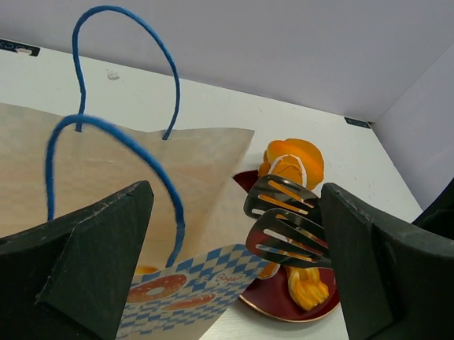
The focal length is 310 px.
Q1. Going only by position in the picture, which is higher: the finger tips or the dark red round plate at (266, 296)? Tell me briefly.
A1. The finger tips are higher in the picture.

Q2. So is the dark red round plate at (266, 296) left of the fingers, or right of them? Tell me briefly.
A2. Right, judging by the image.

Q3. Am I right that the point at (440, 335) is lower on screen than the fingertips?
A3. Yes.

